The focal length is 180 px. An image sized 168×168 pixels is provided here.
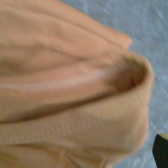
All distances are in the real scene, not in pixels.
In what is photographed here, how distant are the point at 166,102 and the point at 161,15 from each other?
78 mm

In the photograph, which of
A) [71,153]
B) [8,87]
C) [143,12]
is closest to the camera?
[8,87]

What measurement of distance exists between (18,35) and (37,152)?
0.257ft

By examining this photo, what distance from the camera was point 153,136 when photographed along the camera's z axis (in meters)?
0.17

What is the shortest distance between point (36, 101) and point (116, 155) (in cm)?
8.0

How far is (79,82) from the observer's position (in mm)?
124

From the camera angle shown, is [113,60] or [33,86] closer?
[33,86]

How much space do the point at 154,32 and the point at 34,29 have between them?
104mm

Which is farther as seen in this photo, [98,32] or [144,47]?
[144,47]

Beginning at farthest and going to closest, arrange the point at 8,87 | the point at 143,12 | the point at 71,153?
the point at 143,12
the point at 71,153
the point at 8,87

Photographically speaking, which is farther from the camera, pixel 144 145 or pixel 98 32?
pixel 144 145

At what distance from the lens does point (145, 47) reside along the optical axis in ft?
0.50

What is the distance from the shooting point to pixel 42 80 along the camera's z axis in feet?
0.36

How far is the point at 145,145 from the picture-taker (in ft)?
0.54

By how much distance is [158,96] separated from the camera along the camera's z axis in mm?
166

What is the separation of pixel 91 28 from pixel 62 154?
0.304ft

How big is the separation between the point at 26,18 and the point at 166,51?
0.13 m

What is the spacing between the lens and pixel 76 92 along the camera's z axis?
4.81 inches

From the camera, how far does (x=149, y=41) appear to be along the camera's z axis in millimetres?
155

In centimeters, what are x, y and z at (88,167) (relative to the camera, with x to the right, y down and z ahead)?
(0.3, 6.3, 13.4)

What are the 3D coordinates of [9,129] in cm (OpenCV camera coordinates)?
(-4.6, 2.8, 10.5)

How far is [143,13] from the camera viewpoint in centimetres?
14.9

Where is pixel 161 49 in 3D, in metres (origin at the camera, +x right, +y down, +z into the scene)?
(0.068, -0.031, 0.162)
